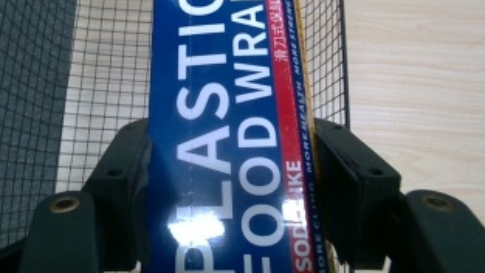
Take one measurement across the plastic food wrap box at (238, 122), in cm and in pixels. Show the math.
Real size ~ 4.1 cm
Endpoints: (149, 122), (304, 122)
Size in pixels = 304 - 149 = 155 px
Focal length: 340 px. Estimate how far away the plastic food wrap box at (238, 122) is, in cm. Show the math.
Distance from the camera = focal length * real size / size in pixels = 340 * 4.1 / 155 = 9.0 cm
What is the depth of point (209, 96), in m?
0.091
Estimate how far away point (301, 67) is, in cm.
9.3
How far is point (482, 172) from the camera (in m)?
0.378
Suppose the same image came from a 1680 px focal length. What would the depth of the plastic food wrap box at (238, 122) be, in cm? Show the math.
Distance from the camera = focal length * real size / size in pixels = 1680 * 4.1 / 155 = 44.4 cm
